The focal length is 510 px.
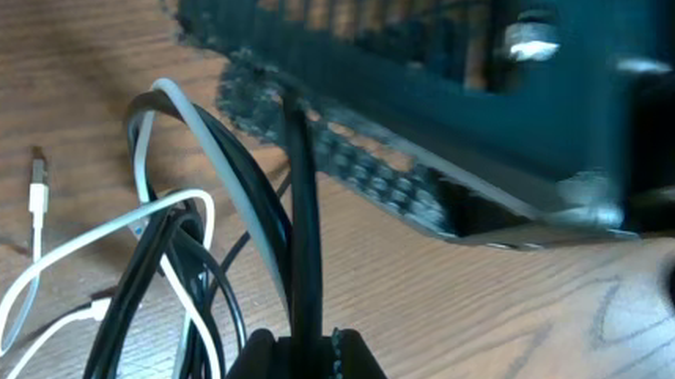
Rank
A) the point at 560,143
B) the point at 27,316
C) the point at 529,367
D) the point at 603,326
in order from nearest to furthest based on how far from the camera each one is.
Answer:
the point at 560,143 → the point at 27,316 → the point at 529,367 → the point at 603,326

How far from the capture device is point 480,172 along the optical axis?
0.082 meters

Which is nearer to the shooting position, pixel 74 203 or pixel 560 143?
pixel 560 143

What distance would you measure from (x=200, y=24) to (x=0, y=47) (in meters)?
0.220

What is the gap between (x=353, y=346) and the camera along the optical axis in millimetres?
85

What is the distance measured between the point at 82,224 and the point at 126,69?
0.087m

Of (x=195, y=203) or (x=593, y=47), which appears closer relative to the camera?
(x=593, y=47)

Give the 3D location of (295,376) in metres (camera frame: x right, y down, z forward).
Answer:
(-0.007, 0.030, 0.084)

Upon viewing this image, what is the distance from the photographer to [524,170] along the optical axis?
7.8 centimetres

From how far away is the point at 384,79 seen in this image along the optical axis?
0.085 meters

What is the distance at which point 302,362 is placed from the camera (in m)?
0.085

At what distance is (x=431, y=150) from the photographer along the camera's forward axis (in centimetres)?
8.4

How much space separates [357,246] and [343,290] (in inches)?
1.17

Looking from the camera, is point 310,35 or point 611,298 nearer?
point 310,35

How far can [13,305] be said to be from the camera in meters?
0.247

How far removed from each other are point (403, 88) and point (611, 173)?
3.3 centimetres

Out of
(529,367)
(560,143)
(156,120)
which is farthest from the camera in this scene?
(529,367)

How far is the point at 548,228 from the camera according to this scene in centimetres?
8.9

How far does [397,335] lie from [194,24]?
29.3 centimetres

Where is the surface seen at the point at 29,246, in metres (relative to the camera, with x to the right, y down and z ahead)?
(-0.157, 0.029, 0.251)

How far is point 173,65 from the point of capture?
11.29 inches

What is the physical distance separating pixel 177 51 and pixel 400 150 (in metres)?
0.234

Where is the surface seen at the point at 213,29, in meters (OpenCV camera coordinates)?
(-0.023, -0.029, 0.091)
